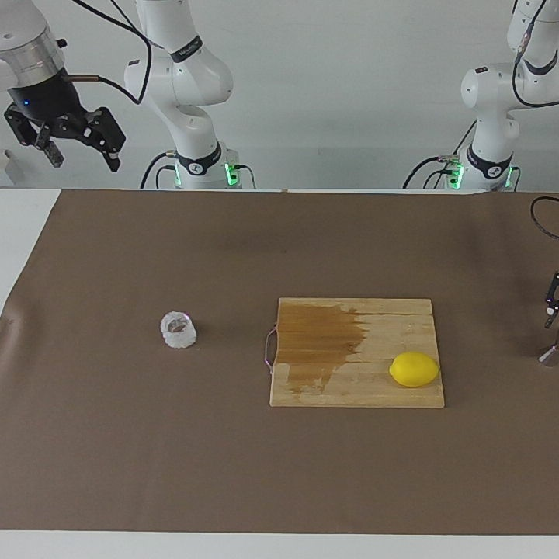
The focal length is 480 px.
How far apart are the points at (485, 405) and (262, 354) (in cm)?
44.8
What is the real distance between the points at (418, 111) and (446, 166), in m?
0.43
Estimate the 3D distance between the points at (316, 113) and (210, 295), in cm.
100.3
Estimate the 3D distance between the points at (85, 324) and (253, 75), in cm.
106.8
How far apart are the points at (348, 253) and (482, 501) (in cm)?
58.6
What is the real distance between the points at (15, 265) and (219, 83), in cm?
62.9
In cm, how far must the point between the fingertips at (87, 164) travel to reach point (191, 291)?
38.6
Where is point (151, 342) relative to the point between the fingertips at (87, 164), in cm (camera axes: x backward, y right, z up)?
-24.4, 0.4, -30.7
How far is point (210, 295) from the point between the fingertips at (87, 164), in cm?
39.3
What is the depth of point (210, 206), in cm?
121.6
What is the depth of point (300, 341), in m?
0.97
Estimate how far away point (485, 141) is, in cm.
125.8
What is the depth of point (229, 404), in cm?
90.3
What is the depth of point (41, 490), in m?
0.81
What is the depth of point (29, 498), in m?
0.80
